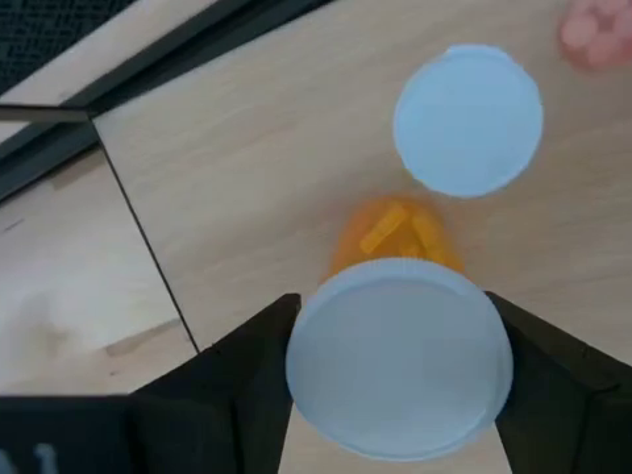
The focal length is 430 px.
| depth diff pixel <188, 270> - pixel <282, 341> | 8 cm |
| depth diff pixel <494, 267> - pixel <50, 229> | -10 cm |
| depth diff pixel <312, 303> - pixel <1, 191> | -14 cm |
